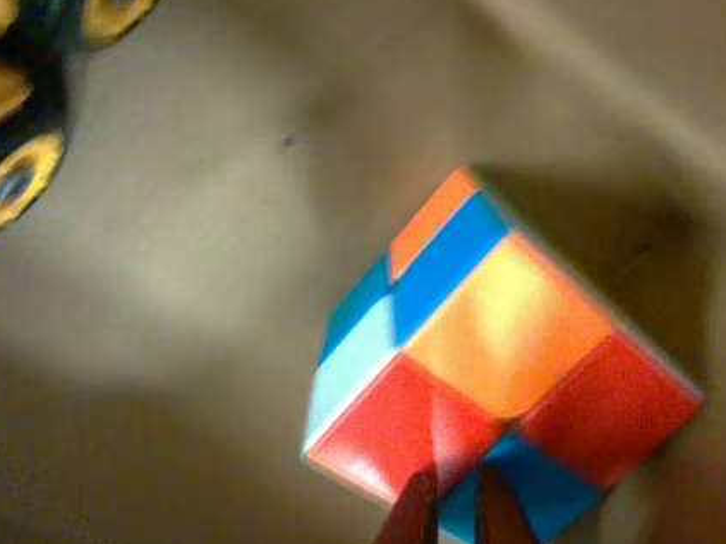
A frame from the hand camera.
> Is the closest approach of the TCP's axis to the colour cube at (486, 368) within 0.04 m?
yes
